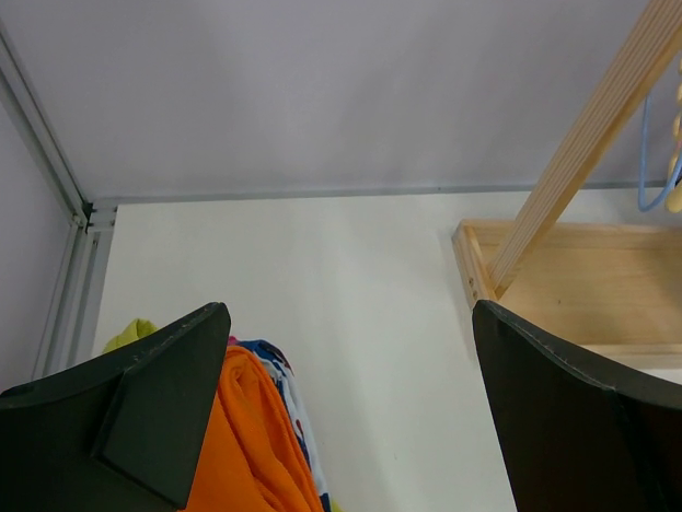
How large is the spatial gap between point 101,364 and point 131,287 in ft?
1.81

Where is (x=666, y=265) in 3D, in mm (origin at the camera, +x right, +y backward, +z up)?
(568, -732, -16)

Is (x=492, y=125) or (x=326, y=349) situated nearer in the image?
(x=326, y=349)

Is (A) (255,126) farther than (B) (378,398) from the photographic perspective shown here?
Yes

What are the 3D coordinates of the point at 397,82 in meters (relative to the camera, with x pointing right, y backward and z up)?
(0.083, -0.621, 0.253)

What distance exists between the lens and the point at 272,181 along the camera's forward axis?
0.72m

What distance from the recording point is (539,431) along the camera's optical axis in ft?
0.32

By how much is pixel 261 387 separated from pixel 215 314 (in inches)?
6.39

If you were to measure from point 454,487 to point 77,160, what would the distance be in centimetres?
67.3

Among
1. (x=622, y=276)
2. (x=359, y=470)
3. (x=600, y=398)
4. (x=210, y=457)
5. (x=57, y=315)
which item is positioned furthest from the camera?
(x=622, y=276)

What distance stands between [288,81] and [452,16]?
23.4cm

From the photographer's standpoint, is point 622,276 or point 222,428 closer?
point 222,428

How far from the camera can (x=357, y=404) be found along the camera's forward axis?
0.53m

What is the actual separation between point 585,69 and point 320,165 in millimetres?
444

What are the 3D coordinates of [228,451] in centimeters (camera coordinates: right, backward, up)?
(-6.0, -22.8, -10.5)

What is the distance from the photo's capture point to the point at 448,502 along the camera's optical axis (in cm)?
46.9

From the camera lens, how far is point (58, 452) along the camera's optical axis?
0.215ft

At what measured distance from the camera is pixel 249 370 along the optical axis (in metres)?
0.27

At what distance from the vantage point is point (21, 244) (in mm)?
531

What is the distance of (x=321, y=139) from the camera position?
2.214ft

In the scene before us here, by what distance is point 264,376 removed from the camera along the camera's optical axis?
0.28 meters

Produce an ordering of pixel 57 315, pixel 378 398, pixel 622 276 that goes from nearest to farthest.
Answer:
pixel 378 398
pixel 57 315
pixel 622 276

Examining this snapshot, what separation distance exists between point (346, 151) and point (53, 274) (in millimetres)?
472
